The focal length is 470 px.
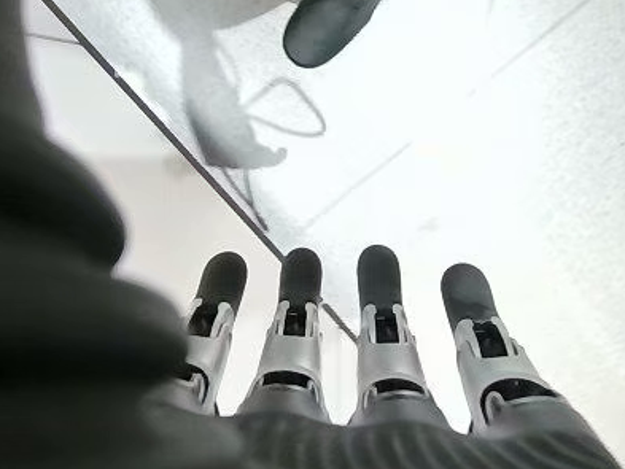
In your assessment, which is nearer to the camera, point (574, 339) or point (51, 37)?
point (51, 37)

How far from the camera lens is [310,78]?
0.536 meters

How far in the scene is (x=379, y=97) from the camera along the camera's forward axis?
53.8cm

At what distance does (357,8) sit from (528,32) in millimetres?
184

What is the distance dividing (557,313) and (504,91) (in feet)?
0.900

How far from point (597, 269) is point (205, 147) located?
1.586 feet

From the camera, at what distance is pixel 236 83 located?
541mm

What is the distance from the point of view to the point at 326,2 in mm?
479

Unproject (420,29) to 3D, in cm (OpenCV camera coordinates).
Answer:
(11.3, -21.4, 52.0)

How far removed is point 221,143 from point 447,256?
0.986 feet

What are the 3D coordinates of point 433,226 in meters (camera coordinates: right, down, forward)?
(0.143, -0.009, 0.570)

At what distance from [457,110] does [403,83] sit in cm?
6.7

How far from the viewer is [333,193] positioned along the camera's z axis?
22.32 inches

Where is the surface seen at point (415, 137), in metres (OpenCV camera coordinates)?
(0.116, -0.108, 0.546)

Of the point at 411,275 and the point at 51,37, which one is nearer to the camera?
the point at 51,37

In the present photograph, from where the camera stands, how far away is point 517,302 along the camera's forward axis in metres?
0.587

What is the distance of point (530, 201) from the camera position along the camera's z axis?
0.556 metres

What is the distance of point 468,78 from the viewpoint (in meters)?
0.528

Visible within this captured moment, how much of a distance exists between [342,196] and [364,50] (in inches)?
6.24

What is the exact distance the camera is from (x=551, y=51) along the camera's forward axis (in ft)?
1.698
